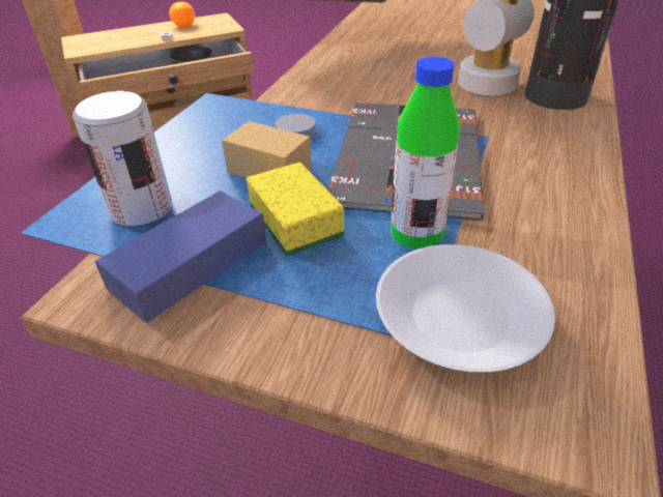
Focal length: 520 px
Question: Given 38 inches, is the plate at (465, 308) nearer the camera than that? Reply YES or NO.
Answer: YES

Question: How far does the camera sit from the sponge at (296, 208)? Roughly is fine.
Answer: 20 inches

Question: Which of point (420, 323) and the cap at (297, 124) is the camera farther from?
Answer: The cap at (297, 124)

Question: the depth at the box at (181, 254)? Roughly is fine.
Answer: 18 inches

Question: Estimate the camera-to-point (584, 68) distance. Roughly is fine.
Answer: 27 inches

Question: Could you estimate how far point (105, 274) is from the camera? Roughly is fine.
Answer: 18 inches

